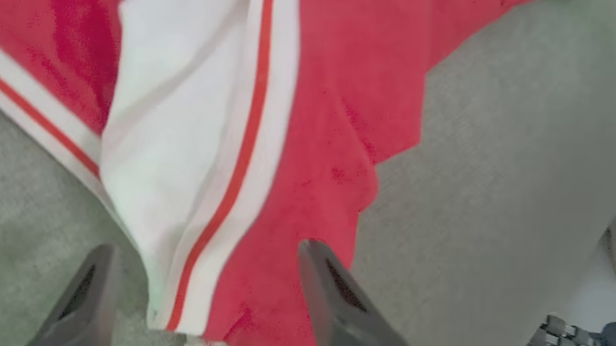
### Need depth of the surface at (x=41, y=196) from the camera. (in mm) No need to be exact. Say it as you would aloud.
one hundred thirty-one millimetres

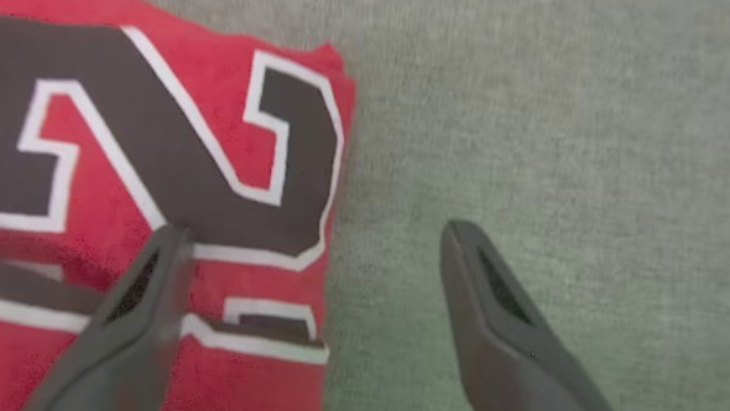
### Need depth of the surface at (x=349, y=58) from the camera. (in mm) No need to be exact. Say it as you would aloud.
one hundred fifty-three millimetres

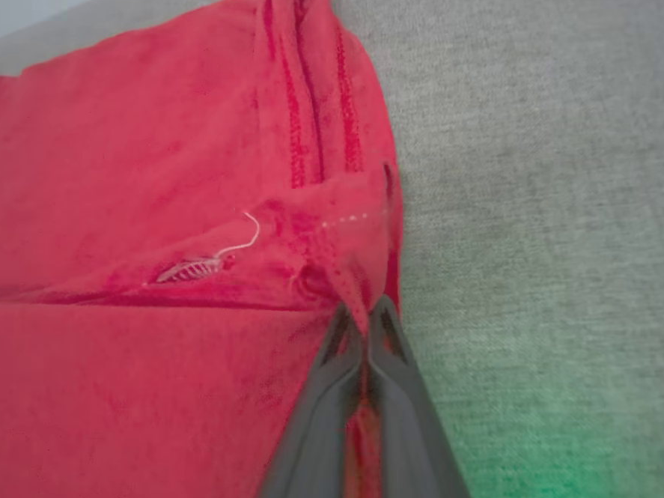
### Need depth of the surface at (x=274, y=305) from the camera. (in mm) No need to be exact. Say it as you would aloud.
one hundred thirteen millimetres

